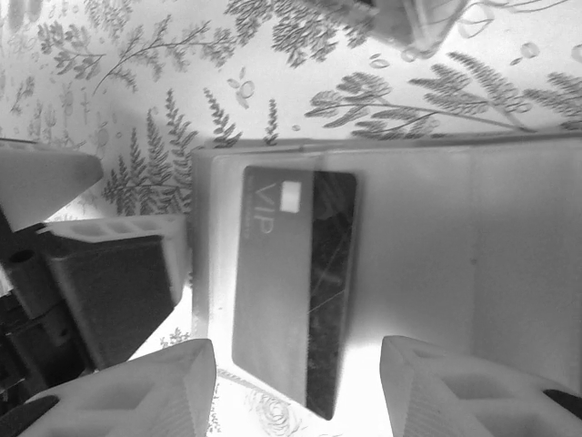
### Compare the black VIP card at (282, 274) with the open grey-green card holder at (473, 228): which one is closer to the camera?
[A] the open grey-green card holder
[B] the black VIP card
A

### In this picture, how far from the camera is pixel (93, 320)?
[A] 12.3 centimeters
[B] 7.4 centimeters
A

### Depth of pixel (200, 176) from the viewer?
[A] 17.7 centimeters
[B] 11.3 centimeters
A

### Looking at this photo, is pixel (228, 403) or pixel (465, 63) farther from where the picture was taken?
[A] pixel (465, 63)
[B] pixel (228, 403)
B

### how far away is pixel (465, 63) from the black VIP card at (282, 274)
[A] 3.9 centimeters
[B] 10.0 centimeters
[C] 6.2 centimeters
B

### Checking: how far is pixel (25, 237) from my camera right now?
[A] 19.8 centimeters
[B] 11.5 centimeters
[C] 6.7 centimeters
B

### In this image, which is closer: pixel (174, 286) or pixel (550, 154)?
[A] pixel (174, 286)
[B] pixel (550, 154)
B

